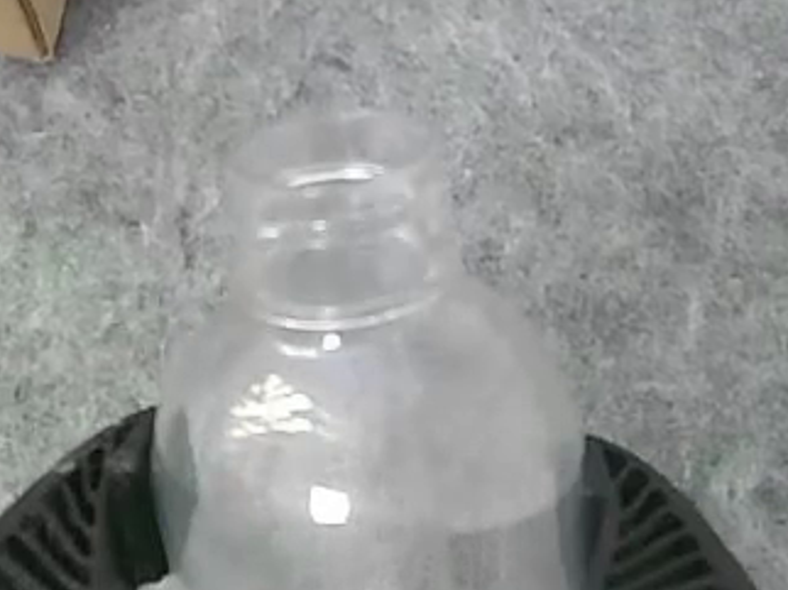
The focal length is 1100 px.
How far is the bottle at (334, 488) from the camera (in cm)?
12.5
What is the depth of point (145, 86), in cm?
20.6
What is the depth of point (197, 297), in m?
0.200
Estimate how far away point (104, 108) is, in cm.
20.5
